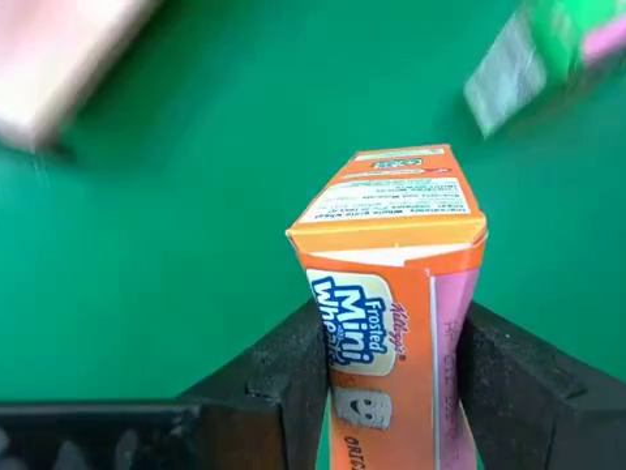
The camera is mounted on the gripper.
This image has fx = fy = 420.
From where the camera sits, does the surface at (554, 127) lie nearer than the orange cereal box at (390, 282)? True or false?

False.

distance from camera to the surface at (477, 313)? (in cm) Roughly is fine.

Roughly 9 cm from the viewpoint.

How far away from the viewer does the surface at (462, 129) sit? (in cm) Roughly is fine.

The surface at (462, 129) sits about 30 cm away.

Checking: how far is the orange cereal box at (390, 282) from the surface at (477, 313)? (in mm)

About 24 mm.

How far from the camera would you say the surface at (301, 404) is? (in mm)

It's about 70 mm away.

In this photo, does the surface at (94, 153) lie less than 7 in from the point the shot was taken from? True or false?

False.

